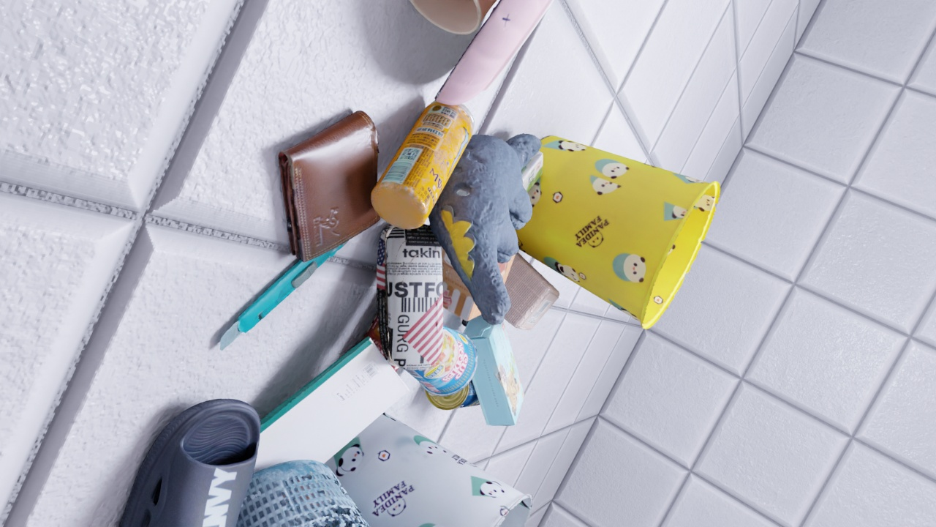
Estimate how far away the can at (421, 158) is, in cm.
67.1
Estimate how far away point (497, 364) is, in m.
1.023
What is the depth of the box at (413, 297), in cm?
76.0
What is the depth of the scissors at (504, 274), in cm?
109.5
